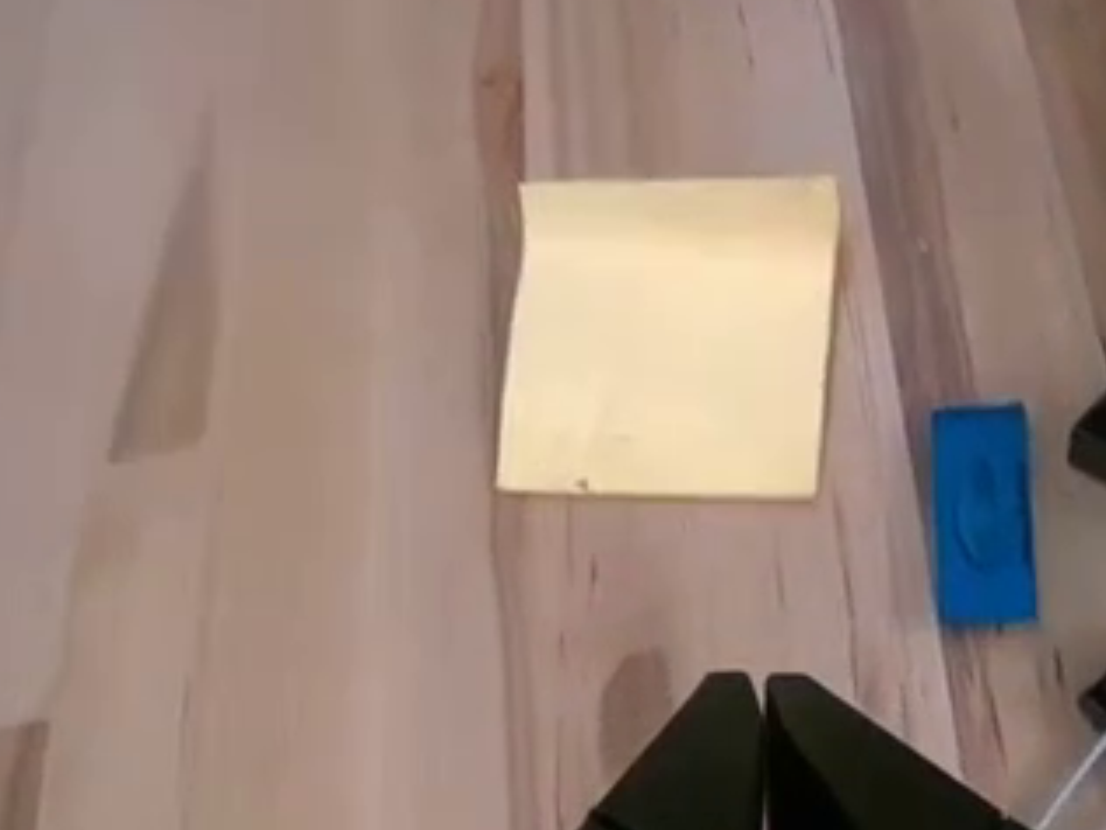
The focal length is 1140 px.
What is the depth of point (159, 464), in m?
0.306
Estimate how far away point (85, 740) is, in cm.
27.9
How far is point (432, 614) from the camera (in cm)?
26.6
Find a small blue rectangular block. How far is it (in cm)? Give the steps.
Pixel: (981, 453)
Edges: (935, 518), (1029, 513)
Size in pixels = √((1029 - 935)² + (518 - 513)²) = 94 px
True size ≈ 1.9 cm
Distance = focal length × true size / size in pixels = 1140 × 1.9 / 94 = 23.0 cm
